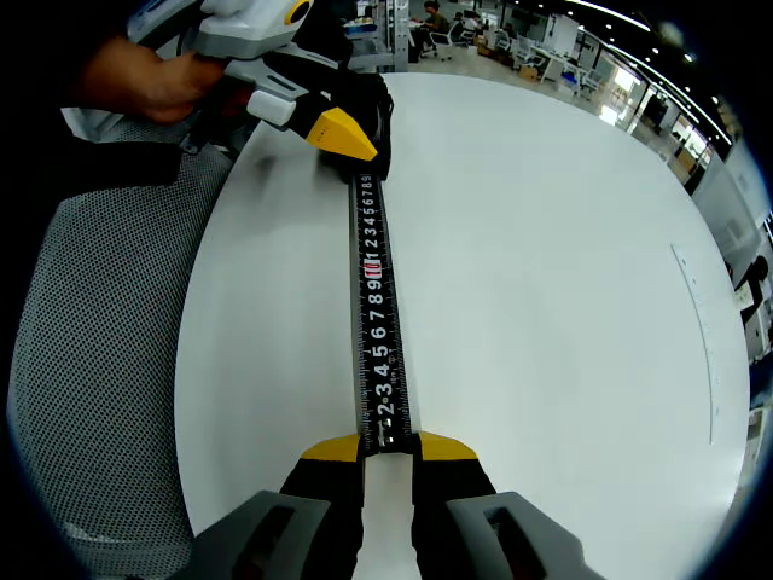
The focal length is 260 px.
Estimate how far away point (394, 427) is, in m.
0.108
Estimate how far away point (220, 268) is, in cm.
17.1
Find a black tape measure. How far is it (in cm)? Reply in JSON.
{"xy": [384, 423], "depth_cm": 10.8}
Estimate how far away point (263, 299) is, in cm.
15.9
